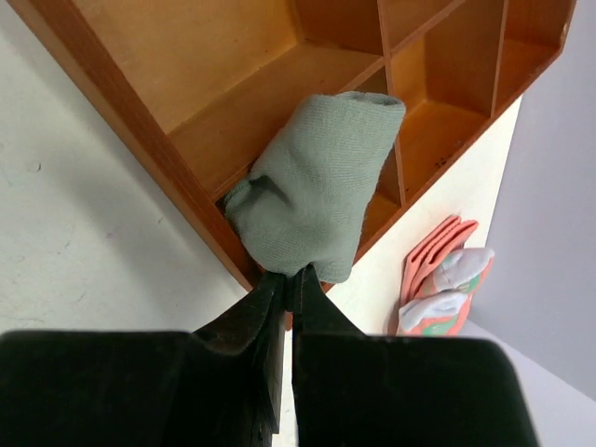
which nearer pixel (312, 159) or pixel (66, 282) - Pixel (312, 159)
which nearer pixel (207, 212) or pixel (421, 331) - Pixel (207, 212)
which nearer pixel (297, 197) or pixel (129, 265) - Pixel (297, 197)
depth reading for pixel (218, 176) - 11.5 centimeters
